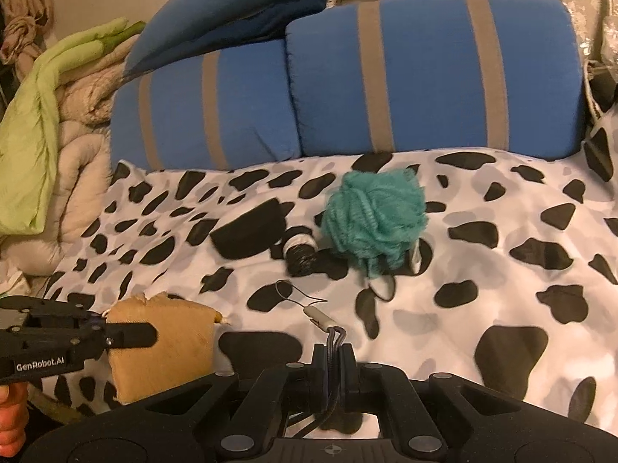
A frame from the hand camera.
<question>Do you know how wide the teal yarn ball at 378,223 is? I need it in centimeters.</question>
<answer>11.2 cm</answer>
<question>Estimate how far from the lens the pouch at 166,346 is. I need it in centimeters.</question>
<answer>22.2 cm</answer>
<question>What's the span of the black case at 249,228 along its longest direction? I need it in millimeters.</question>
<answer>126 mm</answer>
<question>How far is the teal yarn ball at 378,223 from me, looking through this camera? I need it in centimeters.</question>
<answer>34.9 cm</answer>
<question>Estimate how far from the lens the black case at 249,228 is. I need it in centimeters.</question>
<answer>46.7 cm</answer>
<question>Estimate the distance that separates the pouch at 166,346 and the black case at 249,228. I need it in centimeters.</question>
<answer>27.6 cm</answer>
